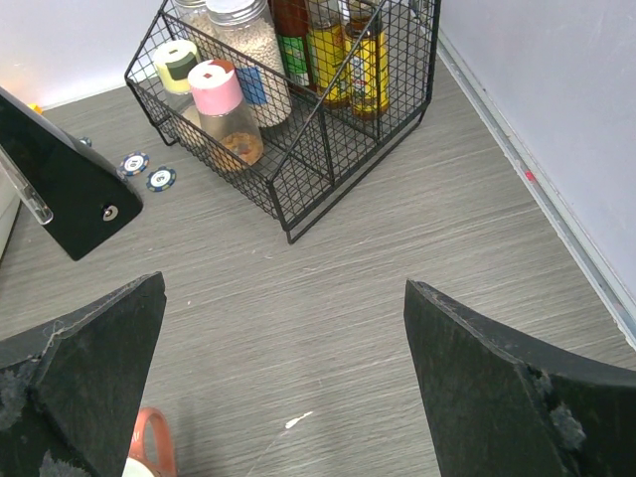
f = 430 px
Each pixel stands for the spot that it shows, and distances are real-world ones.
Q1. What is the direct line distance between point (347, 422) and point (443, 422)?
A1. Around 273 mm.

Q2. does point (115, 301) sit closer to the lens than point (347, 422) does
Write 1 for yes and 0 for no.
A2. 1

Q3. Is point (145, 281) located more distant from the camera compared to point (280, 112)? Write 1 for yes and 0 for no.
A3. 0

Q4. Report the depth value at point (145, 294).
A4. Around 130 mm.

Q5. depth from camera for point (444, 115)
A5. Around 532 mm.

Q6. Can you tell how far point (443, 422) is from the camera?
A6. Around 112 mm.

